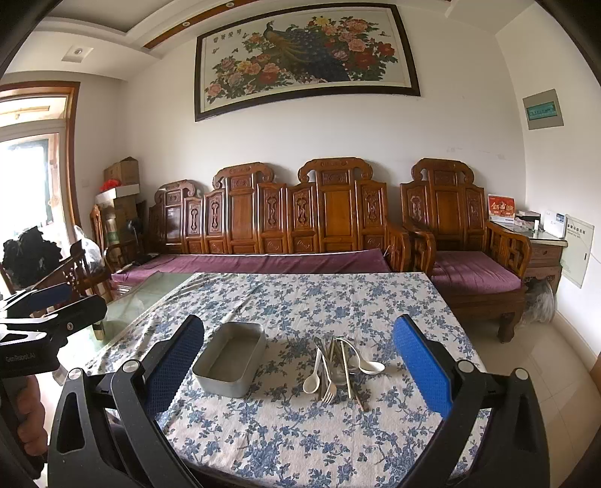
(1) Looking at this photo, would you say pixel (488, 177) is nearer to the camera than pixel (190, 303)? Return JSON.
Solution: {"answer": false}
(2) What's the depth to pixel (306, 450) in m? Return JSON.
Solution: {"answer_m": 0.28}
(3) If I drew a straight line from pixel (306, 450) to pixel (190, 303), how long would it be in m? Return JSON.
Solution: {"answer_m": 0.69}
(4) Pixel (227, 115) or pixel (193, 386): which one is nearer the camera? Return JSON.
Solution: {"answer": "pixel (193, 386)"}
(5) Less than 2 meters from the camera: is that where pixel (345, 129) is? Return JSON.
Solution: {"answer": true}
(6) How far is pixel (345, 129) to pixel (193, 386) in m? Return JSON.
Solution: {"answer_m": 1.66}
